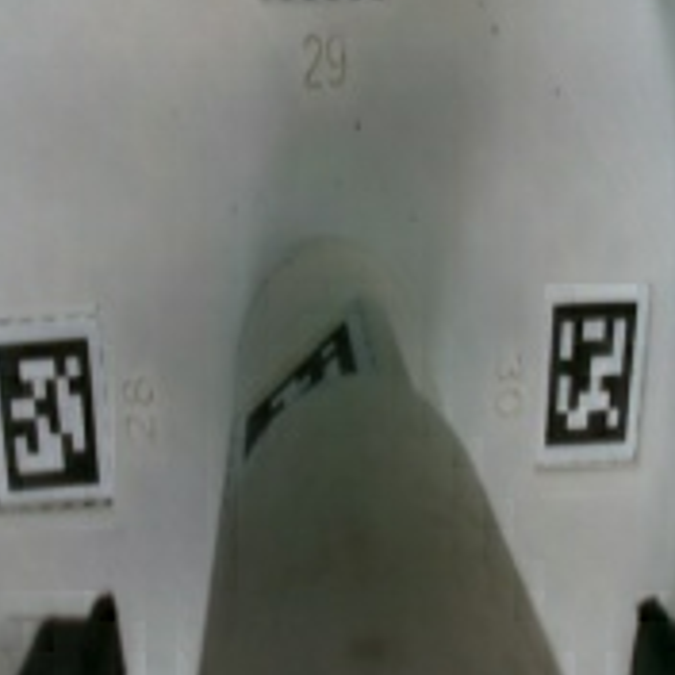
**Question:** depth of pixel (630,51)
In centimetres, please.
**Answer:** 12.9

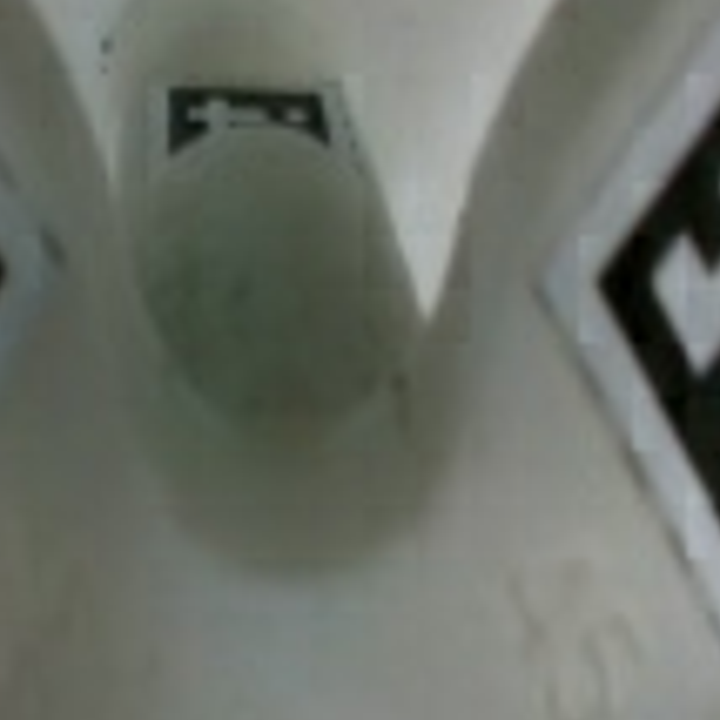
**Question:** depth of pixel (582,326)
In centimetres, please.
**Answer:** 6.4

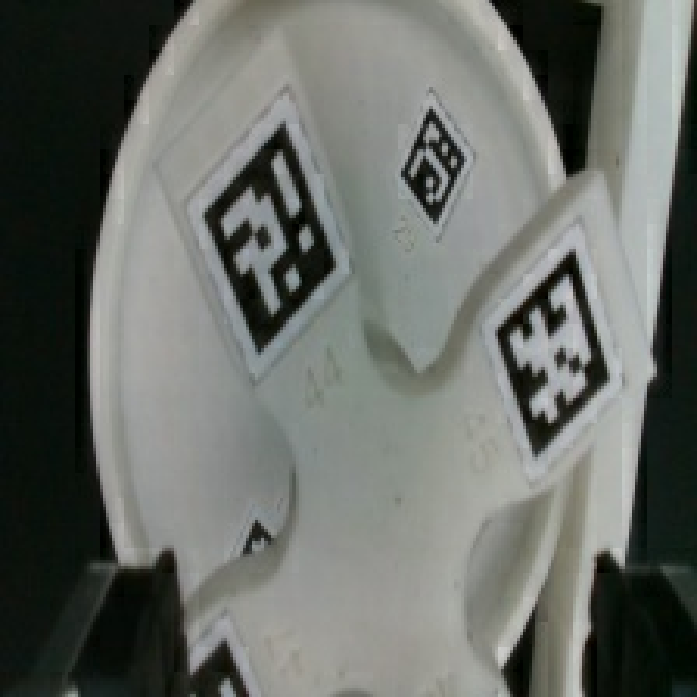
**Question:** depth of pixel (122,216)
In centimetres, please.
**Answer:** 19.4

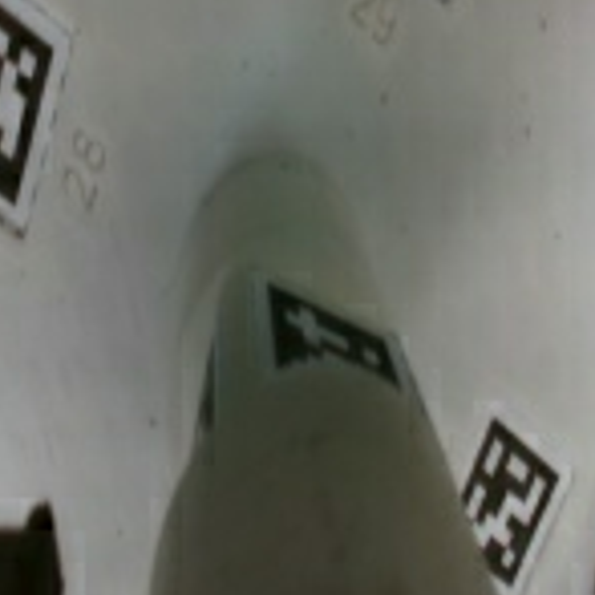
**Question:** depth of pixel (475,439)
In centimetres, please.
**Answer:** 14.8

